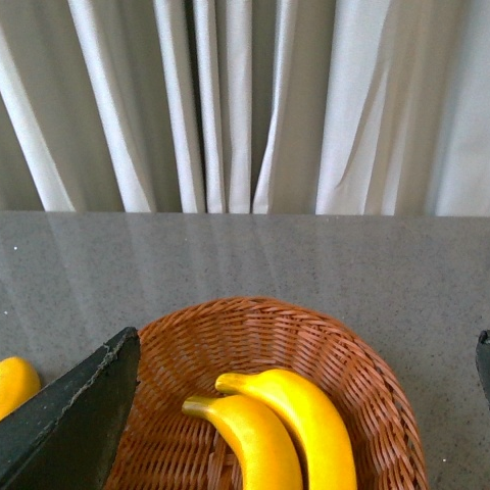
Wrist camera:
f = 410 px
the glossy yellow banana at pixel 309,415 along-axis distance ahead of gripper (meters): 0.111
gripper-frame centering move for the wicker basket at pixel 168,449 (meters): left 0.088, then down 0.215
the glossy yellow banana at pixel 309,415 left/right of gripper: right
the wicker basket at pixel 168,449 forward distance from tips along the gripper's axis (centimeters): 11.3
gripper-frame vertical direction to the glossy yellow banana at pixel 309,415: down
